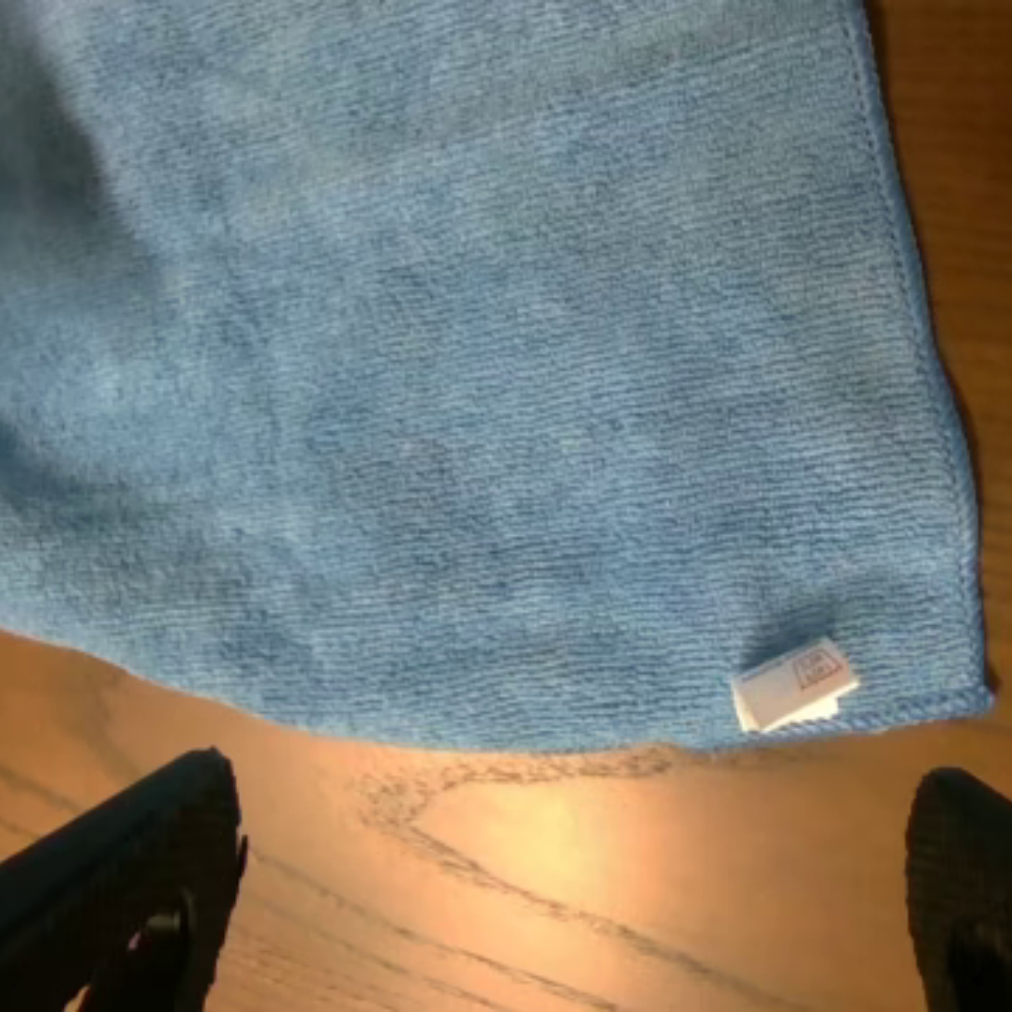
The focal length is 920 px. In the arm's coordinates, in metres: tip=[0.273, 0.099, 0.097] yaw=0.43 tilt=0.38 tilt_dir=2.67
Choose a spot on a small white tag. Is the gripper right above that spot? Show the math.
Small white tag: at (788, 692)
Spot straight below the gripper: (692, 596)
Gap right in the picture ~ 0.021 m
Gap up in the picture ~ -0.019 m
Picture right, in the arm's axes = (cos(yaw), sin(yaw)) = (cos(0.43), sin(0.43)) = (0.909, 0.417)
Picture up, in the arm's axes = (-sin(yaw), cos(yaw)) = (-0.417, 0.909)
Move = gap right * picture right + gap up * picture up = 0.021 * (0.909, 0.417) + (-0.019) * (-0.417, 0.909) = (0.027, -0.009) m
Target = tip + move = (0.273, 0.099) + (0.027, -0.009) = (0.300, 0.090) m
Length of the move = sqrt(0.027**2 + (-0.009)**2) = 0.028 m
Lined up (within 0.02 m)? 0.028 >= 0.02, so no
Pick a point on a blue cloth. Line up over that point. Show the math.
Blue cloth: at (319, 349)
Spot straight below the gripper: (692, 596)
Gap right in the picture ~ -0.089 m
Gap up in the picture ~ 0.054 m
Picture right, in the arm's axes = (cos(yaw), sin(yaw)) = (cos(0.43), sin(0.43)) = (0.909, 0.417)
Picture up, in the arm's axes = (-sin(yaw), cos(yaw)) = (-0.417, 0.909)
Move = gap right * picture right + gap up * picture up = -0.089 * (0.909, 0.417) + 0.054 * (-0.417, 0.909) = (-0.103, 0.012) m
Target = tip + move = (0.273, 0.099) + (-0.103, 0.012) = (0.170, 0.111) m
Length of the move = sqrt((-0.103)**2 + 0.012**2) = 0.104 m
Lined up already (within 0.02 m)? 0.104 >= 0.02, so no
